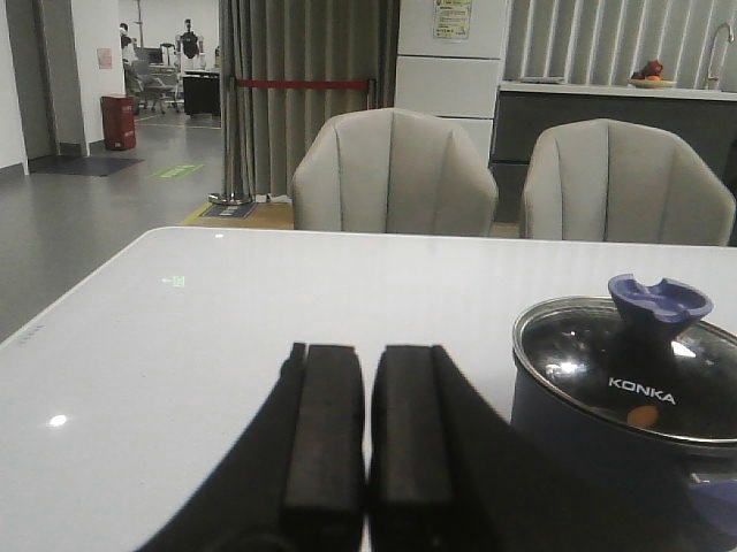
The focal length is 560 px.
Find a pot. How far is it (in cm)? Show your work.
Position in the image: (625, 388)
Edges: (624, 275), (624, 497)
Apparent size = 497 - 275 = 222 px
True size ≈ 13.6 cm
Depth = focal length · true size / apparent size = 560 · 13.6 / 222 = 34.3 cm
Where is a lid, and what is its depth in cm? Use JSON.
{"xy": [646, 373], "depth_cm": 34.1}
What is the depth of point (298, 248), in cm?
85.0
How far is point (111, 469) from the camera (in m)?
0.390
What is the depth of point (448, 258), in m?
0.842
